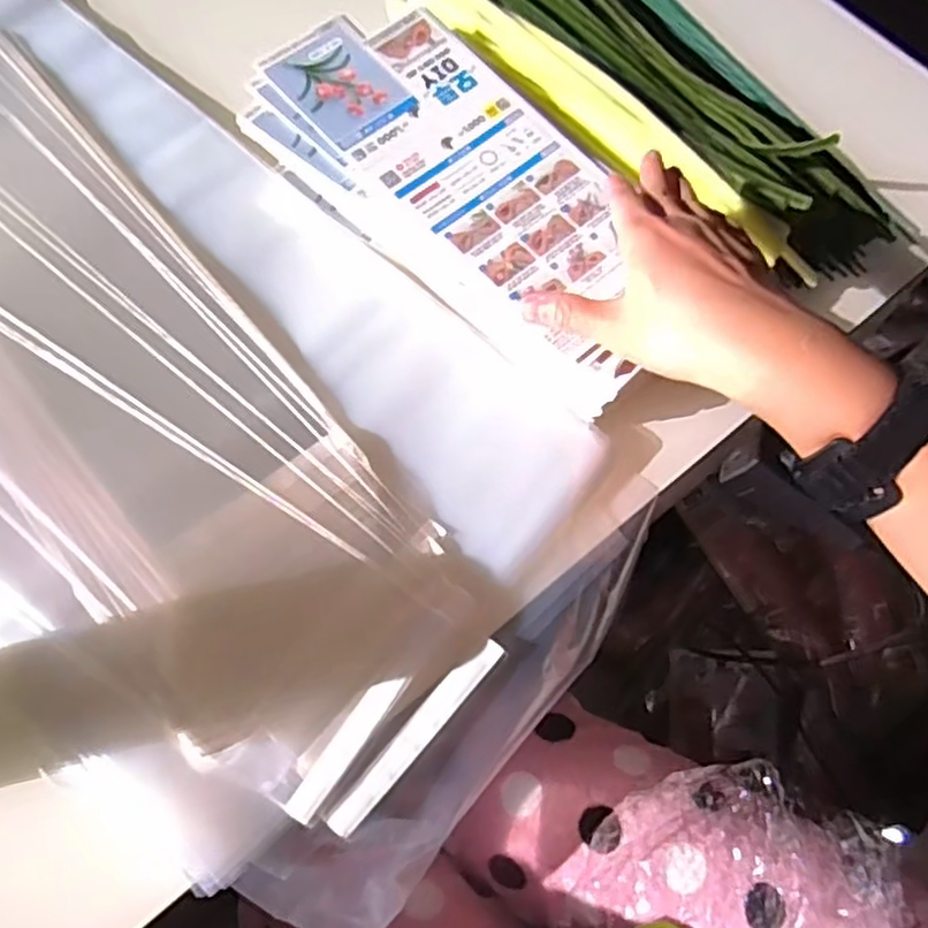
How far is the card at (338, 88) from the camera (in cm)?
47.0
